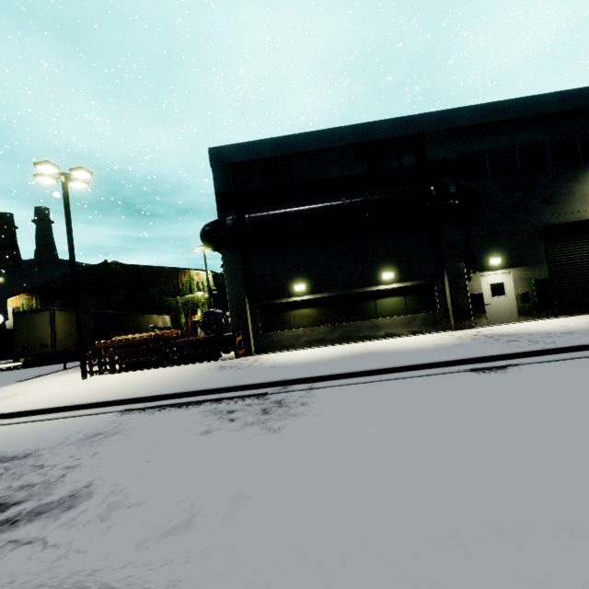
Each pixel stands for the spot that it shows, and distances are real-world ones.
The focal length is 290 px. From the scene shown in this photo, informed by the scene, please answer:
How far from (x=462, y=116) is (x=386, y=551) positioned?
18.1 meters

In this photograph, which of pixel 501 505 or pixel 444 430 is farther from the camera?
pixel 444 430

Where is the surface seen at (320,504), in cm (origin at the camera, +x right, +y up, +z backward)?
(31, -249, -348)

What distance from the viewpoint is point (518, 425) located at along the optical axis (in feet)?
15.5

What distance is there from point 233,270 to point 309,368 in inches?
296

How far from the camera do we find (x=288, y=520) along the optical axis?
3301 mm

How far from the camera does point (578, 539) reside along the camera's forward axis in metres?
2.61

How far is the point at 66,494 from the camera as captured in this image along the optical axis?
4.46 m

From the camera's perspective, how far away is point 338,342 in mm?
14984

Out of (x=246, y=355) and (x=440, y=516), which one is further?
(x=246, y=355)

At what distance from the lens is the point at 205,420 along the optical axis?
22.6 ft

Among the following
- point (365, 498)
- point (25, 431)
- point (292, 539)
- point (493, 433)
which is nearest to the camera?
point (292, 539)

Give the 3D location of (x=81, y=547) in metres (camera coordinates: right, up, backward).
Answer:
(-2.39, -2.83, -3.30)

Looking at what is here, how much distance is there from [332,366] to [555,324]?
9.73m

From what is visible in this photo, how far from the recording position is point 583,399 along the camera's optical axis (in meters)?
5.36

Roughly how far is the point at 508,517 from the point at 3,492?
282 inches

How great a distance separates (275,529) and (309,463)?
1.32m

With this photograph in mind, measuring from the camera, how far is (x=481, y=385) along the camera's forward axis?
22.4ft

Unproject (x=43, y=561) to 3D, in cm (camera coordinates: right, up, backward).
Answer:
(-270, -288, -317)

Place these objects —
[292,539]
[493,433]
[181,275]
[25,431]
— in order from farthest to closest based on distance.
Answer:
[181,275], [25,431], [493,433], [292,539]

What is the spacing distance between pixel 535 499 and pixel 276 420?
4370 mm

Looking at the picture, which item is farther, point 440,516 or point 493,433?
point 493,433

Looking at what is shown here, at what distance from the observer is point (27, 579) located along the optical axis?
2.96m
